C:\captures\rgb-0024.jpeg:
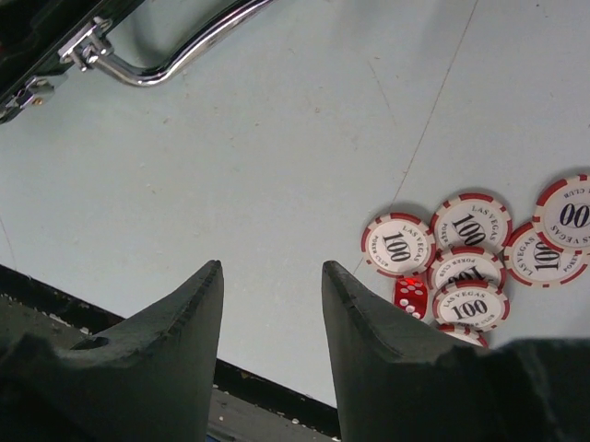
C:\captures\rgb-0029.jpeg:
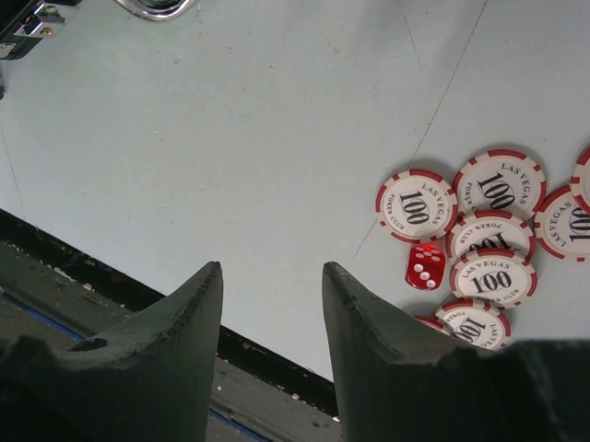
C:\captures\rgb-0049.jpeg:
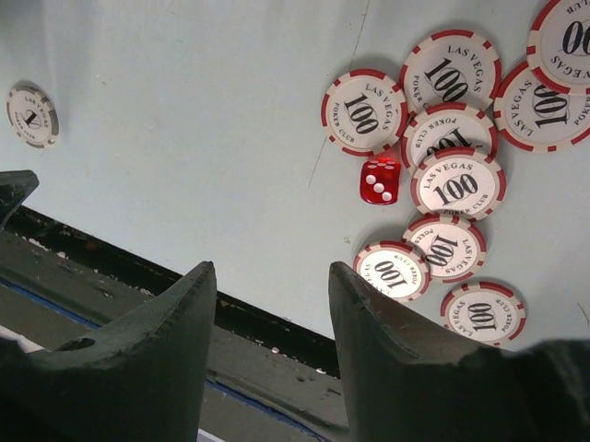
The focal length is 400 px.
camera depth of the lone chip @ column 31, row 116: 25.0 cm
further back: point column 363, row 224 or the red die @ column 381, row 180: Point column 363, row 224
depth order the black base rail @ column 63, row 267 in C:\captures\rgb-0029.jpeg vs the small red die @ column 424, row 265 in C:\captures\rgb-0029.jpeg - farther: The black base rail
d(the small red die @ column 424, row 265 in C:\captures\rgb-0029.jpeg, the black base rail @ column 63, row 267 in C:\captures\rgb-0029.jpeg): 26.8 cm
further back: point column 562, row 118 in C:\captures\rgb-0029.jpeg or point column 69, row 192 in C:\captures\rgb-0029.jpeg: Point column 69, row 192 in C:\captures\rgb-0029.jpeg
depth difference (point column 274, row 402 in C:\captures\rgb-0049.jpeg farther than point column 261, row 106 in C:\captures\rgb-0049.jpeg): 8.8 cm
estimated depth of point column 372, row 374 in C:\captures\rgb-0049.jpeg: 8.2 cm
